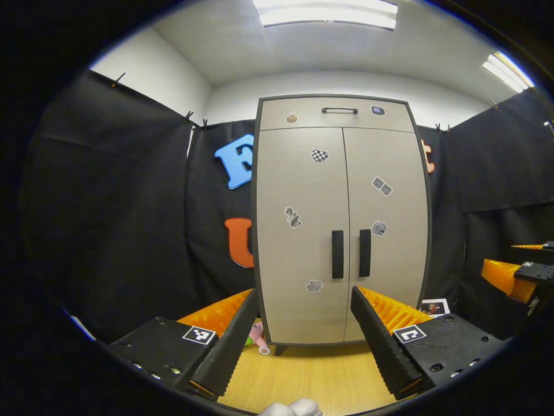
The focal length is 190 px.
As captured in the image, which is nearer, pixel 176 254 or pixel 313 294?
pixel 313 294

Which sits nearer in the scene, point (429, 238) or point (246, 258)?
point (429, 238)

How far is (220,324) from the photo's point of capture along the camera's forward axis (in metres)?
0.087

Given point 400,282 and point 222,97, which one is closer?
point 400,282

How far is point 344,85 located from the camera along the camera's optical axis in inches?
45.91

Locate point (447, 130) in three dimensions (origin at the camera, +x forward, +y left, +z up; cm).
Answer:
(71.6, -108.6, 61.2)

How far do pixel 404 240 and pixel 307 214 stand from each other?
263 mm

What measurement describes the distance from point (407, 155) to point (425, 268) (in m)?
0.363

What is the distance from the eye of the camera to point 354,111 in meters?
0.419

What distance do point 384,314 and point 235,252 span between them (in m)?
0.867

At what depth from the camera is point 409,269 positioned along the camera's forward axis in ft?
1.206

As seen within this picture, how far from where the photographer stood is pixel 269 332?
433mm

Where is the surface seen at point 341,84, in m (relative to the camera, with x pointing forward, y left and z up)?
(1.172, -0.489, 1.207)

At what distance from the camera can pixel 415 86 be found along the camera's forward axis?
100.7 cm

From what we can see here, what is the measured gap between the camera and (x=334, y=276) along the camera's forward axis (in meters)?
0.386

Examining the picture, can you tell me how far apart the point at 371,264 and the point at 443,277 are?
81.9cm

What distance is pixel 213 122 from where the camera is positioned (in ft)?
3.253

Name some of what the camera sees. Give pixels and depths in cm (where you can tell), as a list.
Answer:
- shoe cabinet (343, 219): 40.8 cm
- wooden floor (311, 381)
